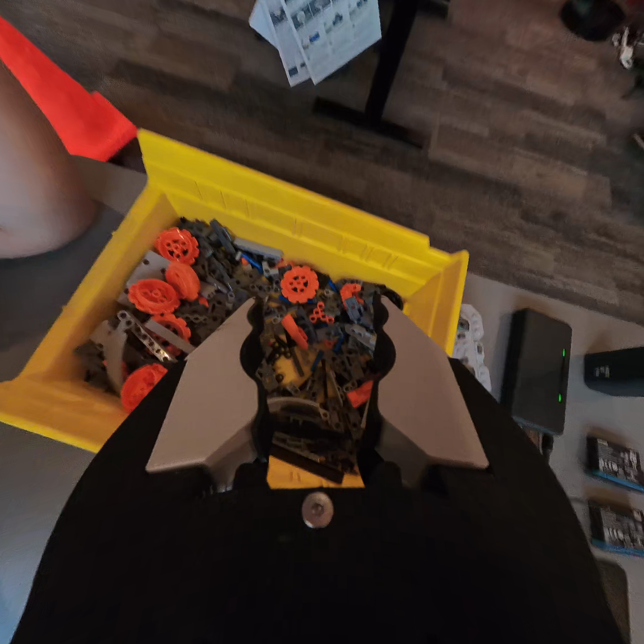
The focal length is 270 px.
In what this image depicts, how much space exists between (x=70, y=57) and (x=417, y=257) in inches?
74.17

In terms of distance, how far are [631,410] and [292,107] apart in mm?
1564

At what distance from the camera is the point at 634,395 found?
0.956 feet

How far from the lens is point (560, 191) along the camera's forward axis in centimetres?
135.8

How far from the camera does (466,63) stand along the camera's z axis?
4.999 ft

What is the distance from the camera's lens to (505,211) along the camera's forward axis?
50.31 inches

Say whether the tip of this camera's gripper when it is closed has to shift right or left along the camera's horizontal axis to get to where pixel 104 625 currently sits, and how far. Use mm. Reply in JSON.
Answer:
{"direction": "left", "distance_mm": 29}

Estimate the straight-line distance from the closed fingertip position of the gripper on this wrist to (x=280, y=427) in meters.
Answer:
0.143

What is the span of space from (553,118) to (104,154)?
2.194 metres

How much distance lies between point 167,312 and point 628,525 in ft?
1.603

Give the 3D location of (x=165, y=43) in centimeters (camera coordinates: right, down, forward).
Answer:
(-74.5, -132.7, 128.7)

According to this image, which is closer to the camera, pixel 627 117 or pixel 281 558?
pixel 281 558

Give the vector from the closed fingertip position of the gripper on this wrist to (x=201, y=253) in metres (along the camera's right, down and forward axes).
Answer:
(-0.124, -0.058, 0.127)

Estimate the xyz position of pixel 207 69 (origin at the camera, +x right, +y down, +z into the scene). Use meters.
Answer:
(-0.543, -1.195, 1.278)

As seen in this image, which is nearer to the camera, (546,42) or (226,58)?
(226,58)

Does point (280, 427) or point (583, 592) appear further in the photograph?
point (280, 427)

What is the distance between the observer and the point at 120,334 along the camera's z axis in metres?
0.211

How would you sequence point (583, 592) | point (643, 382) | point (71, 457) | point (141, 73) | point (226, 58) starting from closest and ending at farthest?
point (583, 592), point (71, 457), point (643, 382), point (141, 73), point (226, 58)

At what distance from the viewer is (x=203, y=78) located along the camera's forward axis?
126.0 cm

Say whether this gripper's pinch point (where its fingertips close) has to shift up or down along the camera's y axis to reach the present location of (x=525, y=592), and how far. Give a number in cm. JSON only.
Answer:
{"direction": "down", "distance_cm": 5.4}

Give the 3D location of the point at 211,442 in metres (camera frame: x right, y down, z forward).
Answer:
(-0.027, 0.029, 0.066)

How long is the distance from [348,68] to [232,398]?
1880 mm

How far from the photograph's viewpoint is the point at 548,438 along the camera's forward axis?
0.278 m

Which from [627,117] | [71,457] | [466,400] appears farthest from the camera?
[627,117]

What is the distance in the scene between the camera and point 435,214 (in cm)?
122.2

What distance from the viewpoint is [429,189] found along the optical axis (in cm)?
125.5

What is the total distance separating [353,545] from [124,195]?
0.388 m
